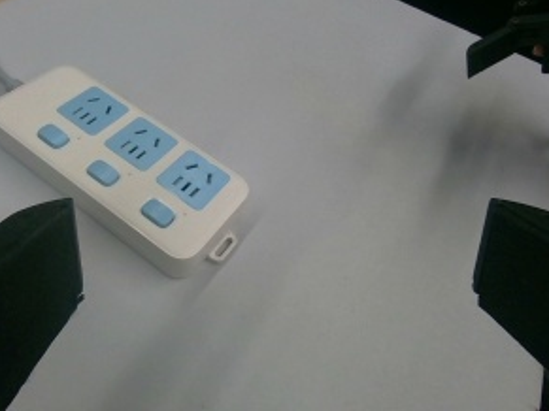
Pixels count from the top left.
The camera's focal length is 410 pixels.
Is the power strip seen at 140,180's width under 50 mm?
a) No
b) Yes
a

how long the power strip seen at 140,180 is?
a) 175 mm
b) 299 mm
a

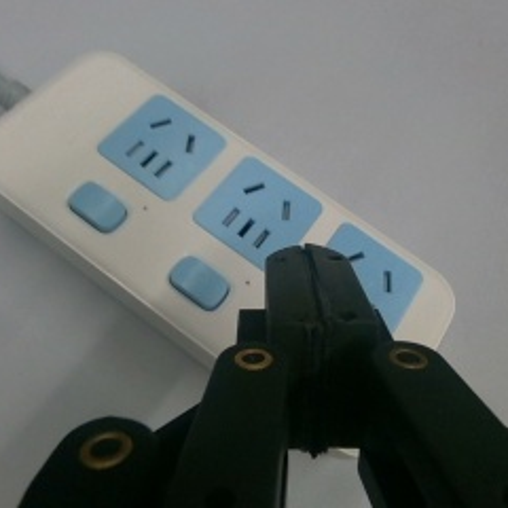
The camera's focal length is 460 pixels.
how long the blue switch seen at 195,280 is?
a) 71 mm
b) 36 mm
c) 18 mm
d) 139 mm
c

